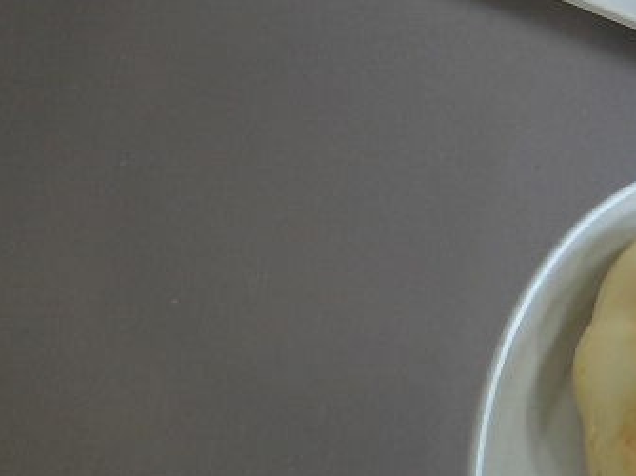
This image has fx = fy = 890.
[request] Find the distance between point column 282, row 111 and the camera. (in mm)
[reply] 319
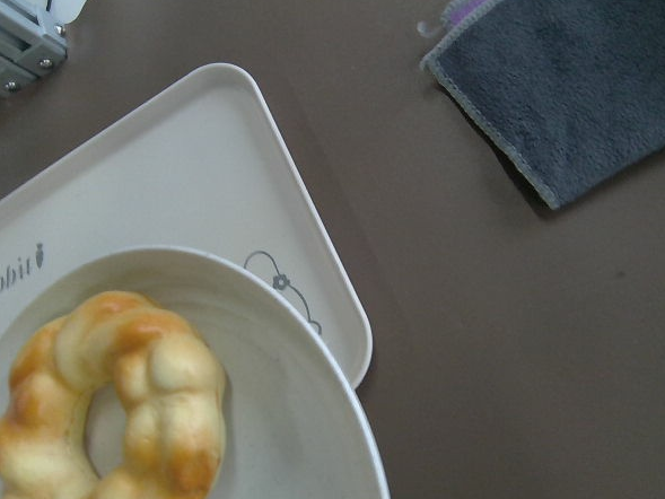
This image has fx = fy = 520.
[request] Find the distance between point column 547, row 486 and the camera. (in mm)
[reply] 248
